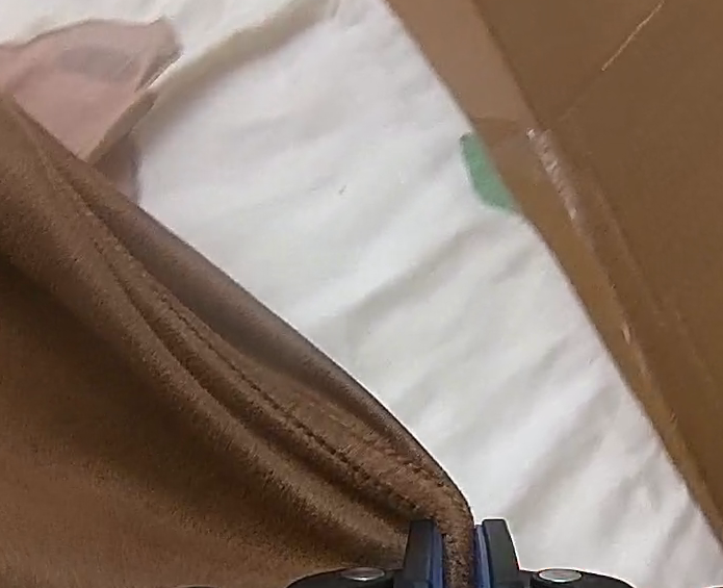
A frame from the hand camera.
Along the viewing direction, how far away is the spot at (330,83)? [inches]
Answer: 12.4 inches
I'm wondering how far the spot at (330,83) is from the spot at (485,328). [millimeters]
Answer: 121 millimeters
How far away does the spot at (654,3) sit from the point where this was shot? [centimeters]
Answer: 31.7 centimeters
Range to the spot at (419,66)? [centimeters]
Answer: 34.2 centimeters
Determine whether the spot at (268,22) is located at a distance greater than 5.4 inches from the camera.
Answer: Yep
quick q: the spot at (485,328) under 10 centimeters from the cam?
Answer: Nope
